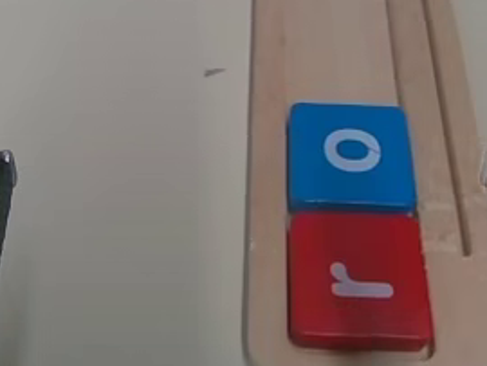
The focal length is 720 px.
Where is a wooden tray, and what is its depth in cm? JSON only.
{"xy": [352, 2], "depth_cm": 22.4}
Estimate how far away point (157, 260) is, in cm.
17.7
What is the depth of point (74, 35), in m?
0.224
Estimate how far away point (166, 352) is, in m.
0.163
